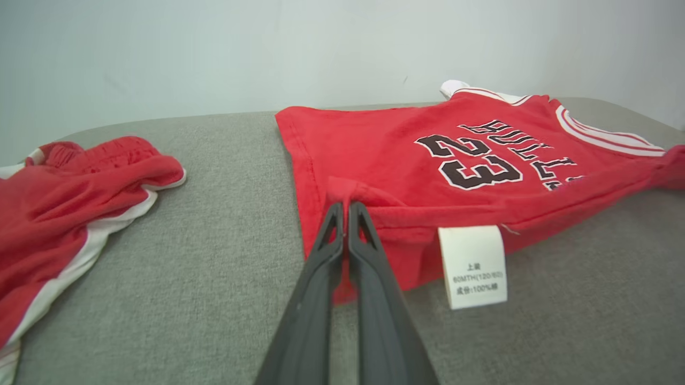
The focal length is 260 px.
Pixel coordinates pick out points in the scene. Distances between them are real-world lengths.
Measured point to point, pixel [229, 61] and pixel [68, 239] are 0.43 m apart.
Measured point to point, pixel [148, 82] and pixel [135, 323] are 0.49 m apart.
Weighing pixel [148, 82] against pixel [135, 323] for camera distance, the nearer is pixel [135, 323].
